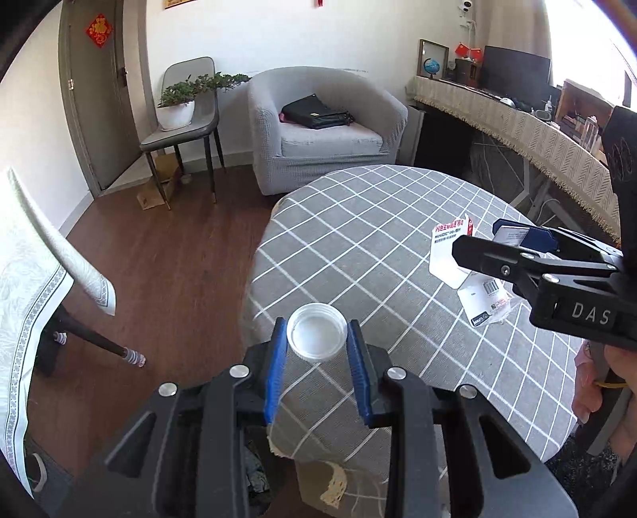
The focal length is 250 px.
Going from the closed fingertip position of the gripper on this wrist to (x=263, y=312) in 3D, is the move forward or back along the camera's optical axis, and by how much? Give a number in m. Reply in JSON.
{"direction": "forward", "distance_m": 0.070}

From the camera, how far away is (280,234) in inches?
10.46

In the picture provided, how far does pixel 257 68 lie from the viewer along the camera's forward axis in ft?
3.584

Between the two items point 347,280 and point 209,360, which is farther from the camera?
point 209,360

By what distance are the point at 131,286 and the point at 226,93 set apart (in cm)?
119.8

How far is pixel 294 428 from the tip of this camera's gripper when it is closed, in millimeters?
91

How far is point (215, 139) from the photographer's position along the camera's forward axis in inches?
50.85

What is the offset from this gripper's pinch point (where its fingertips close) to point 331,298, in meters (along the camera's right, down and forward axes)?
(0.013, -0.005, 0.081)

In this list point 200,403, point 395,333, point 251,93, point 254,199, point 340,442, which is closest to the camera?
point 200,403

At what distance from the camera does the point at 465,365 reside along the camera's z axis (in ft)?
0.541

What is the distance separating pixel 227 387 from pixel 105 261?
1380 millimetres

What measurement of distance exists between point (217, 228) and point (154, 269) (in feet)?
1.179

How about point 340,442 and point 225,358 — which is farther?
point 225,358

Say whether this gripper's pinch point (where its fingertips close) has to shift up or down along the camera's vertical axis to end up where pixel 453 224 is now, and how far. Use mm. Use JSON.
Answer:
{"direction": "up", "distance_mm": 63}

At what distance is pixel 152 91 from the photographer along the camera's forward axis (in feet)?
3.346

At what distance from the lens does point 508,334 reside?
0.594 feet

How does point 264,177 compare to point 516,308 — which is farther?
point 264,177

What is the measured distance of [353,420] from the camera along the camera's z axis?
0.464 feet

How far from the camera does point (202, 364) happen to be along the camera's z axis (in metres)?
0.655

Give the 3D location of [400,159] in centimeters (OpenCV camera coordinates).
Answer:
(61.3, -76.2, 159.6)

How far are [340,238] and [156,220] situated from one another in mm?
1298

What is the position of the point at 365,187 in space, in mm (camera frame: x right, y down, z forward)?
(72, -113, 345)

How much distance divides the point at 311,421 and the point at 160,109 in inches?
56.13

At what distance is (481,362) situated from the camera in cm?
16.5

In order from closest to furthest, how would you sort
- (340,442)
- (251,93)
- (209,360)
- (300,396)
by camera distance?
(340,442) < (300,396) < (209,360) < (251,93)

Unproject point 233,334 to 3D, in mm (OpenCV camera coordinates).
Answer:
(-269, 225, 737)

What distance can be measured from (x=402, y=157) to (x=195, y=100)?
4.671 ft
